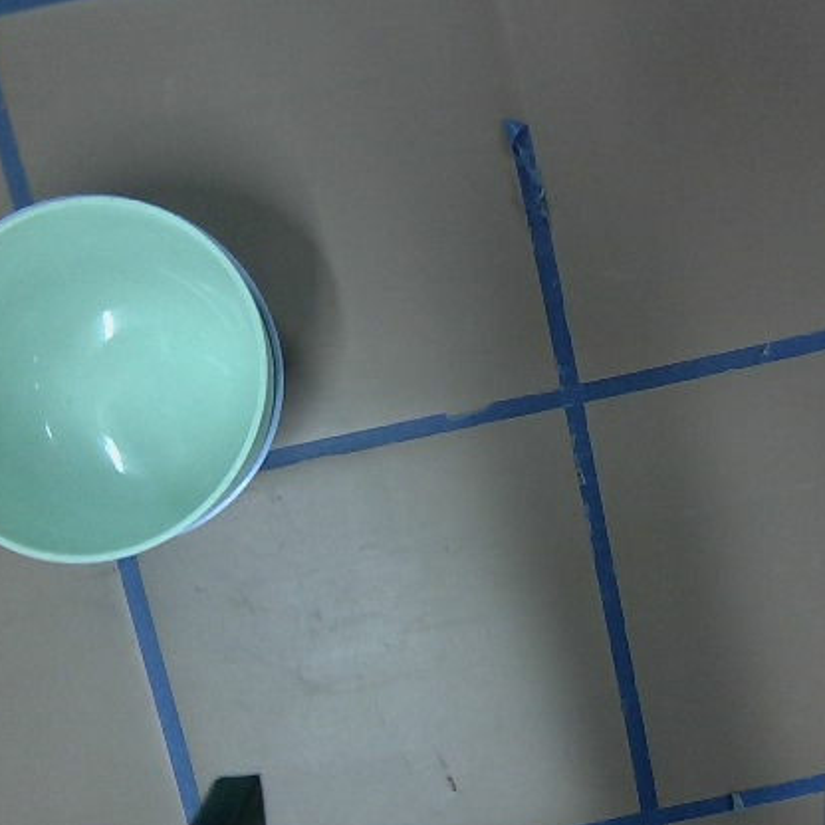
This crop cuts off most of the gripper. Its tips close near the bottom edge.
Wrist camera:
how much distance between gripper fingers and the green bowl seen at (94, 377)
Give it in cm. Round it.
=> Approximately 36cm.
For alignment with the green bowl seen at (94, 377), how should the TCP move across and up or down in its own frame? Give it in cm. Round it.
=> Left: 19cm, then up: 7cm.
